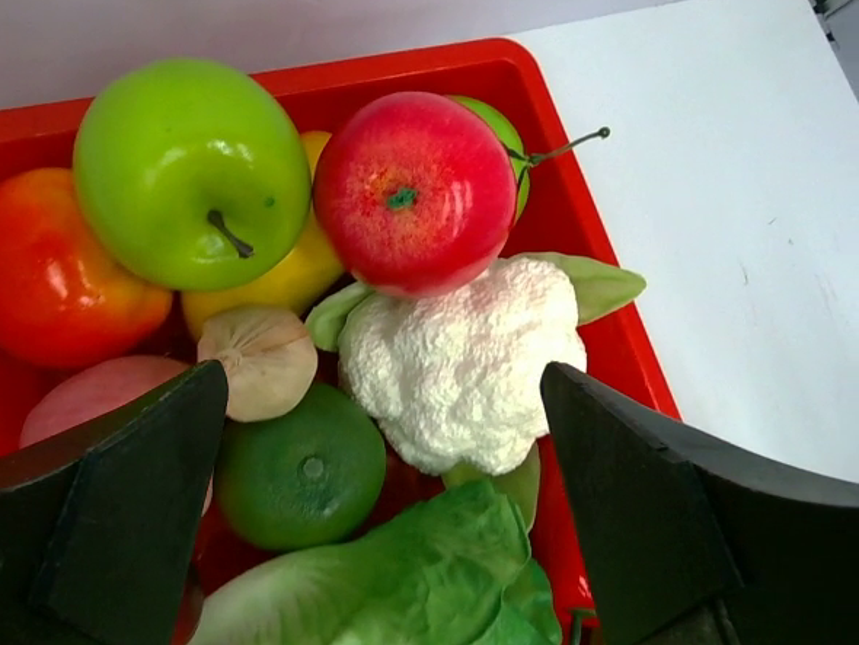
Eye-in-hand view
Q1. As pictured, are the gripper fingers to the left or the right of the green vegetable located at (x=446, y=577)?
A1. left

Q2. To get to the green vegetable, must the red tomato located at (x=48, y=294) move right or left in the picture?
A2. right

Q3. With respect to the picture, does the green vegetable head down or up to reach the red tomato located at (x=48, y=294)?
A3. up

